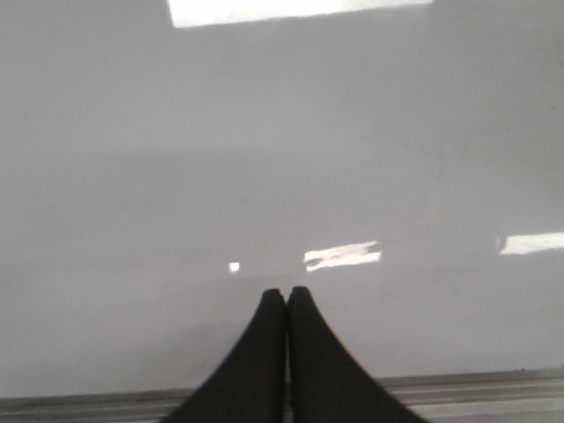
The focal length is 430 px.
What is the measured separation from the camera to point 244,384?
7.1 cm

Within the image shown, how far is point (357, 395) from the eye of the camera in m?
0.067

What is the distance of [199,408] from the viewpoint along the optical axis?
0.065 m

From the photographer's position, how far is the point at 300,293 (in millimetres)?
117

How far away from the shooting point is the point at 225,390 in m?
0.070

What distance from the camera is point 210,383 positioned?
71mm

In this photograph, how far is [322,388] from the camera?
0.229 feet
